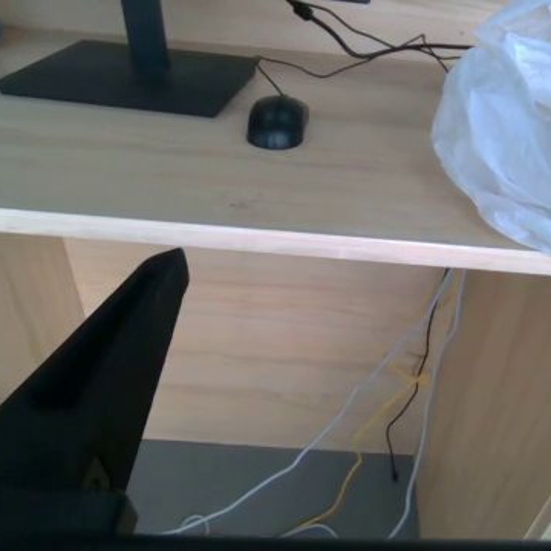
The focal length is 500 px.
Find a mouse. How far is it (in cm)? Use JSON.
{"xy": [279, 112], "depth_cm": 46.1}
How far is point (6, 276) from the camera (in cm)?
78.7
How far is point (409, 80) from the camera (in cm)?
67.7
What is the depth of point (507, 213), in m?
0.34
